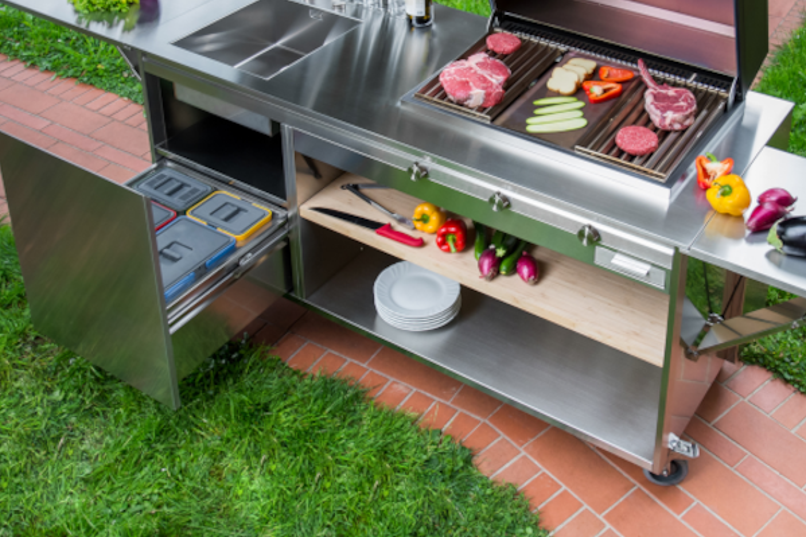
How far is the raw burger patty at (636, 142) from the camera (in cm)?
284.8
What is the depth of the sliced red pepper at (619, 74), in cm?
323.0
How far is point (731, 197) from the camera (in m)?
2.568
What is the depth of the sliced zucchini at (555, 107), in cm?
305.5
